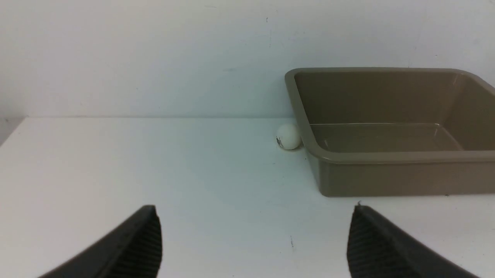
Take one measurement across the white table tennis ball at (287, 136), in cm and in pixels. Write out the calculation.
True span ≈ 3.8 cm
Opposite edges: (284, 124), (291, 149)
Span in pixels = √((291 - 284)² + (149 - 124)²) = 26 px
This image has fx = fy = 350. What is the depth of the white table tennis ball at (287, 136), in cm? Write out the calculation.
Distance = focal length · true span / span in pixels = 350 · 3.8 / 26 = 51.2 cm
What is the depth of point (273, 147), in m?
0.541
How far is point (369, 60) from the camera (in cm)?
55.7
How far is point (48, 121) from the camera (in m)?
0.576
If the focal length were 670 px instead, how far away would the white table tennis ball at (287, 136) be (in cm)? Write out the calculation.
Distance = focal length · true span / span in pixels = 670 · 3.8 / 26 = 97.9 cm
